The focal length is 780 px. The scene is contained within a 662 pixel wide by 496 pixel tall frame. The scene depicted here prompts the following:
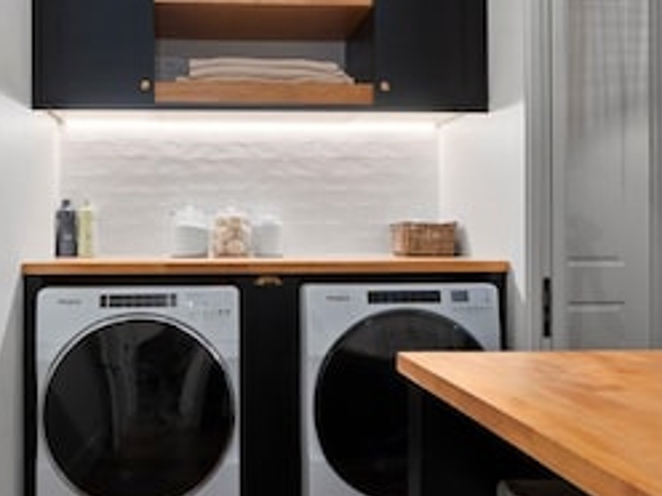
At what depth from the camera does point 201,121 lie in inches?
122

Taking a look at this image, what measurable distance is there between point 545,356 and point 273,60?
193 cm

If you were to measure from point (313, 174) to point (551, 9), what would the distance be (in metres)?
1.13

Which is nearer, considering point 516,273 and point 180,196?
point 516,273

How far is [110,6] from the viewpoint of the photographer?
2718 mm

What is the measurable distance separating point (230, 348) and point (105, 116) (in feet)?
3.40

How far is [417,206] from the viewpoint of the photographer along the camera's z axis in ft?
11.0

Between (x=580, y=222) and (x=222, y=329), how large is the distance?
1279mm

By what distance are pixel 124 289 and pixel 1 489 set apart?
2.30 feet

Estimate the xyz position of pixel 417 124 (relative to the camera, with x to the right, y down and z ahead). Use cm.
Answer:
(34, -52, 329)

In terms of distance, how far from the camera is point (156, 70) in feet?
9.41

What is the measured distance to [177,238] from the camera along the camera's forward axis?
2990mm

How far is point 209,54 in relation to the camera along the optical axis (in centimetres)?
316

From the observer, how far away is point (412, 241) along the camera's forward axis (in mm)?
3071

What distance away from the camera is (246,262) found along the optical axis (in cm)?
261

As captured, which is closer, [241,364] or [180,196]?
[241,364]

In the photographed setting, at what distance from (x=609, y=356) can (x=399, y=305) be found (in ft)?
3.88

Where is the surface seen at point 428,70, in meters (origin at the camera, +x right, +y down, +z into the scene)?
(0.35, -0.66, 2.93)

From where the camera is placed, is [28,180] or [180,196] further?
[180,196]

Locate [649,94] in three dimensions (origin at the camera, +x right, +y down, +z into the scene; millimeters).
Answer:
(1111, -552, 2902)

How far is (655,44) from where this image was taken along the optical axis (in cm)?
290
